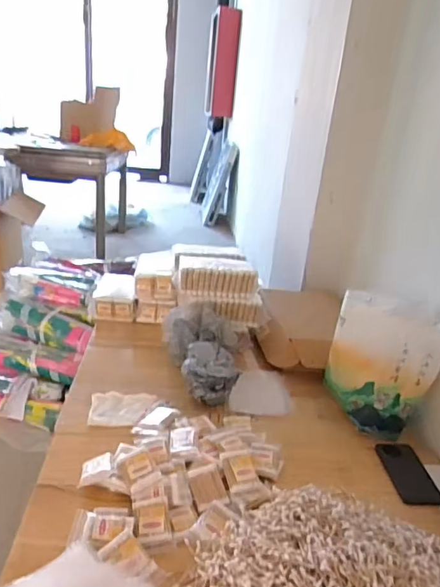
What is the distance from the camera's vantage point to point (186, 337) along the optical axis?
108.8cm

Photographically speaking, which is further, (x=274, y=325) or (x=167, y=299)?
(x=167, y=299)

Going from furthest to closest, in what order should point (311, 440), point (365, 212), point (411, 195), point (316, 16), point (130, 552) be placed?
1. point (316, 16)
2. point (365, 212)
3. point (411, 195)
4. point (311, 440)
5. point (130, 552)

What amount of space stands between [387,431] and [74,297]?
1199 mm

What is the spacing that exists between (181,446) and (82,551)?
243mm

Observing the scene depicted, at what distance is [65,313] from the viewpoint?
5.587 ft

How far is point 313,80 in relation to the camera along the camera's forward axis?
1.493 meters

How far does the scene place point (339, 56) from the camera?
134.5 cm

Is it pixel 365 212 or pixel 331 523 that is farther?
pixel 365 212

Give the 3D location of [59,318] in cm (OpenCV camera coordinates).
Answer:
(-55.1, 9.1, 169.1)

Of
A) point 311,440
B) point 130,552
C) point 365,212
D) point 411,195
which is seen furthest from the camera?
point 365,212

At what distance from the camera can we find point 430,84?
3.547 ft

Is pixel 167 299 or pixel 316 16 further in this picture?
pixel 316 16

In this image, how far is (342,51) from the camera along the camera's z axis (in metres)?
1.335

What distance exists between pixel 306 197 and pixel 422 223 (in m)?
0.453

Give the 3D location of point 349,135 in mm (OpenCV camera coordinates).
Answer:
(326, -392, 1322)

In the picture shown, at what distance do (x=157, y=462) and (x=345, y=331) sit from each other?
43.8 centimetres

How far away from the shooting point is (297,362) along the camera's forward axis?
1.094 metres

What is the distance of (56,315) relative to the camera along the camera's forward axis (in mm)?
1699

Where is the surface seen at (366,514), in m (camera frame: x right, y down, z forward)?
(0.216, 0.325, 0.703)

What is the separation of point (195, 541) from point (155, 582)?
0.076 meters

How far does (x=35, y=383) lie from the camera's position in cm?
158.2

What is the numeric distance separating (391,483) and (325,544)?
0.251 meters
